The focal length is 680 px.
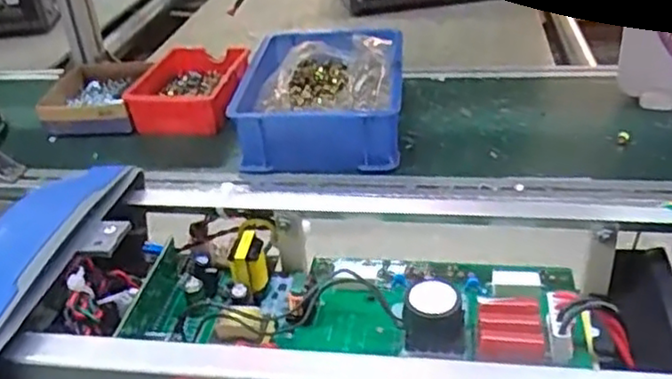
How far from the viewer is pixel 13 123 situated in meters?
1.087

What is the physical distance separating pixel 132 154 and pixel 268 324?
2.378 ft

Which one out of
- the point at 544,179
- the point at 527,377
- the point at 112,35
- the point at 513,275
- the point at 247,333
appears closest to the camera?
the point at 527,377

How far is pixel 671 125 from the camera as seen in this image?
895 mm

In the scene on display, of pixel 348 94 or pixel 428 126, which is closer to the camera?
pixel 348 94

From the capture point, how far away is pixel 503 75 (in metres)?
1.086

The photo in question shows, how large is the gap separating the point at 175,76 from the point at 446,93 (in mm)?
423

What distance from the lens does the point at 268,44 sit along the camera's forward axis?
3.424 feet

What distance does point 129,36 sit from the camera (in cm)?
144.0

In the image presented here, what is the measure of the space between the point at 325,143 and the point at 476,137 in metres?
0.220

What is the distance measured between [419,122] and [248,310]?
0.671 m

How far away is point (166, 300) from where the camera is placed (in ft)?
1.152

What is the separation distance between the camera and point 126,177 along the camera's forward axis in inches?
14.18

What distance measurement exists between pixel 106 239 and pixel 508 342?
0.186m

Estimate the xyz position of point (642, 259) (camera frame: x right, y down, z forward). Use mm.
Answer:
(149, 34, 328)

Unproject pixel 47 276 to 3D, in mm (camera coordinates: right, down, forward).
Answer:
(-125, 38, 294)

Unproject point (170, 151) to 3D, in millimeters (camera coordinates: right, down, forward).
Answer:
(-239, -55, 975)

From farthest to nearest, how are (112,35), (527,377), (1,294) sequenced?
(112,35) > (1,294) > (527,377)

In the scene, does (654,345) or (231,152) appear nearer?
(654,345)

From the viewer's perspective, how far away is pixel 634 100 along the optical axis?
0.962 m

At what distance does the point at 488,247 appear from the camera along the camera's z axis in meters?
0.666

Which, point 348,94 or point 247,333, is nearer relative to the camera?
point 247,333

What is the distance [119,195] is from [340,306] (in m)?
0.128
